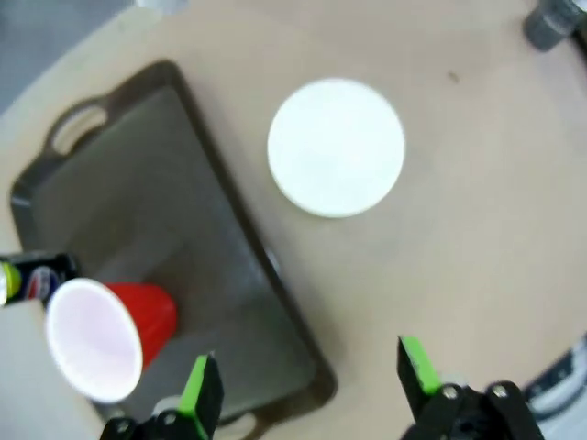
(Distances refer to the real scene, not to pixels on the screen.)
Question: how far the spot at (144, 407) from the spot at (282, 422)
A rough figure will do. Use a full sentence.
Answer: The estimated distance from the spot at (282, 422) to the spot at (144, 407) is 16 cm.

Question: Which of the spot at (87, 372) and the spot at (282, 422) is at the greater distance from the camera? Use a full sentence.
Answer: Between the spot at (87, 372) and the spot at (282, 422), the more distant from the lens is the spot at (282, 422).

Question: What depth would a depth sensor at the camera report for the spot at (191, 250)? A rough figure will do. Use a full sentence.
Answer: The spot at (191, 250) lies at roughly 31 cm from the camera.

